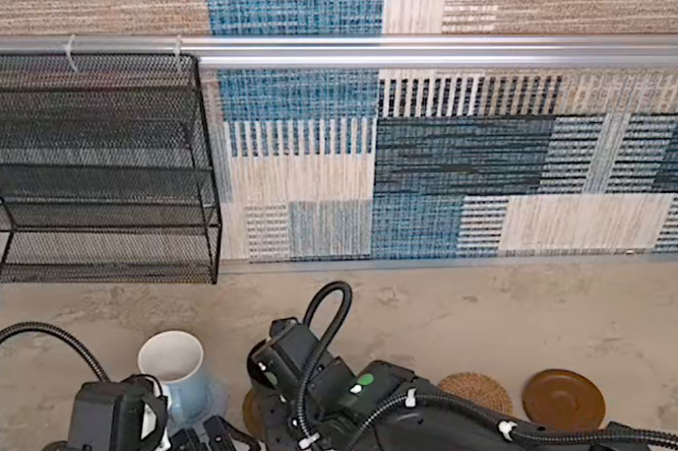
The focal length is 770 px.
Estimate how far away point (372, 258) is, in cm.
125.8
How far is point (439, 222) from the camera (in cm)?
121.6
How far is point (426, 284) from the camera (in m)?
1.210
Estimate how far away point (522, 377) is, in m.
1.085
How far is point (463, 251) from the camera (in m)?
1.259
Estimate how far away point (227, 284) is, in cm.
121.2
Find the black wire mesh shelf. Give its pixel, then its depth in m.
(62, 167), 1.119 m
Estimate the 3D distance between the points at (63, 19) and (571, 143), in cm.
70.4
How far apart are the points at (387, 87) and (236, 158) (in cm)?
24.1
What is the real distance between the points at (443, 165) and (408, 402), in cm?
58.3
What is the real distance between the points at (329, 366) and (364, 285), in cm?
47.9
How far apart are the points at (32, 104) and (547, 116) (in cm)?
70.3
